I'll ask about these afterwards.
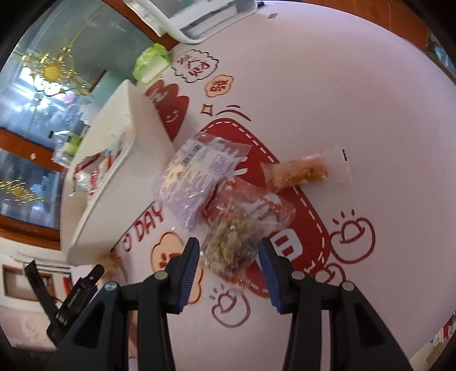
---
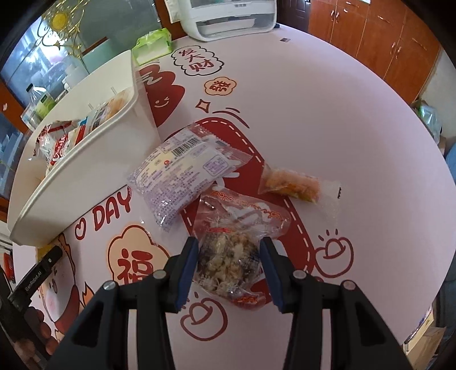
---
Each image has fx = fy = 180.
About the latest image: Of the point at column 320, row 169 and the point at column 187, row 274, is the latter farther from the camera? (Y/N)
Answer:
N.
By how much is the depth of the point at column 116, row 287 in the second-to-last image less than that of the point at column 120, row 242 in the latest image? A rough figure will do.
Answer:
9 centimetres.
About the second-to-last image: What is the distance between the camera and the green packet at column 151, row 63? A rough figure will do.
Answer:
33 centimetres.
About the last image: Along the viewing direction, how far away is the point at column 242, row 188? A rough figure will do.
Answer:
16 centimetres.
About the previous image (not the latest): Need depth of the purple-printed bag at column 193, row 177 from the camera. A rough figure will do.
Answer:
16 centimetres.
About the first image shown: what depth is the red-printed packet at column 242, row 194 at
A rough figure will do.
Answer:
15 centimetres.
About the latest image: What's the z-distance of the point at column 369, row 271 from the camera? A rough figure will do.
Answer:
12 centimetres.
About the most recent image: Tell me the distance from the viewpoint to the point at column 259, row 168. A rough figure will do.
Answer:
17 centimetres.
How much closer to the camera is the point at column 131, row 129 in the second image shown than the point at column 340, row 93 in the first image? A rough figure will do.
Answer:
2 centimetres.
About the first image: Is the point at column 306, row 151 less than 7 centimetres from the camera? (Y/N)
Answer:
N.
